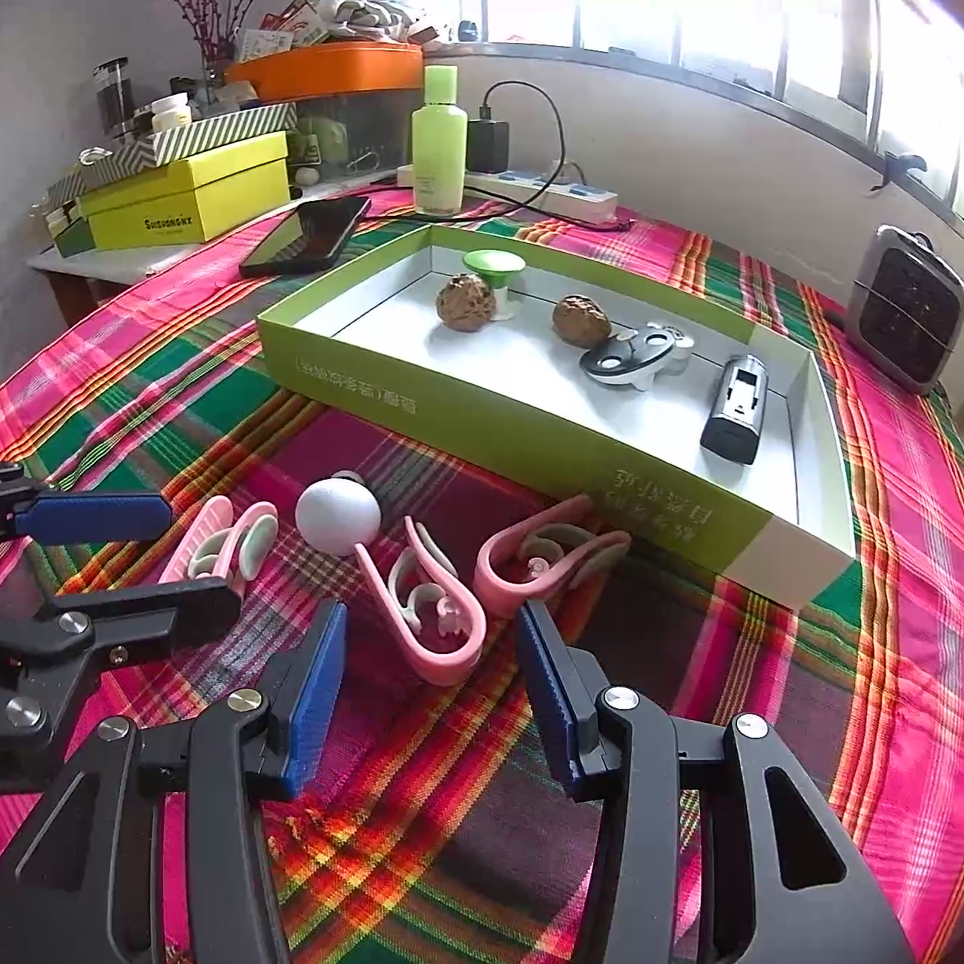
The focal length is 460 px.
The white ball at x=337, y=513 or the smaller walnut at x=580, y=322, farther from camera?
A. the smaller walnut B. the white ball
A. the smaller walnut

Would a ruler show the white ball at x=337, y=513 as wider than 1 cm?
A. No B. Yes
B. Yes

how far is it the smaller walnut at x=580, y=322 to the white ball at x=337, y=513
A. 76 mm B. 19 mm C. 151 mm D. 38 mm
C. 151 mm

